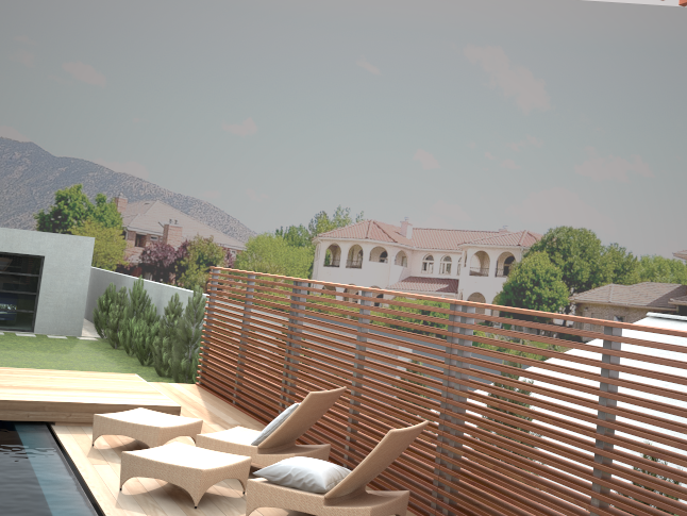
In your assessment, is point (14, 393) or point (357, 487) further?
point (14, 393)

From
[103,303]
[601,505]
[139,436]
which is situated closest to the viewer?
[601,505]

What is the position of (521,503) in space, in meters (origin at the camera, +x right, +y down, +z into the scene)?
(1.20, 1.64, 6.46)

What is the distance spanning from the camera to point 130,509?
7.11m

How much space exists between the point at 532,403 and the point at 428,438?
147cm

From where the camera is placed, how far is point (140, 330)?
21.1 m

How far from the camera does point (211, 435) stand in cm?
872

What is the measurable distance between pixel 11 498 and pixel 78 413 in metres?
2.95

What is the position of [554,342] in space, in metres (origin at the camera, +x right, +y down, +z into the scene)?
(1.40, 0.55, 6.27)

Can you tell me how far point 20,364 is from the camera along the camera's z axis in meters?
19.4

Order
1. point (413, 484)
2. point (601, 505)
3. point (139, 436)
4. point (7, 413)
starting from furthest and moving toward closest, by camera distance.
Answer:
1. point (7, 413)
2. point (139, 436)
3. point (413, 484)
4. point (601, 505)

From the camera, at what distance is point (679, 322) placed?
1706 centimetres

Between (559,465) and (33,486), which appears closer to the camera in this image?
(559,465)

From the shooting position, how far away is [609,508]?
5.80 m

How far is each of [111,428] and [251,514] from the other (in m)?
2.34

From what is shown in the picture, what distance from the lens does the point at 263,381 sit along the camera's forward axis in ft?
38.2

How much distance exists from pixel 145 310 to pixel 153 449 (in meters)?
15.4

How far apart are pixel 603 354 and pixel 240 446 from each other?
3.75 m

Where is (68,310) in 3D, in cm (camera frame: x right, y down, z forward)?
(-765, 142, 2678)

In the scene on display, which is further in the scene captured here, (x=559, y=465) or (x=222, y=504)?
(x=222, y=504)

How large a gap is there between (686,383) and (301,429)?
4.28 meters

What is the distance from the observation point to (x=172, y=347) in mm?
18004

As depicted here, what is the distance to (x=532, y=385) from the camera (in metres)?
6.59
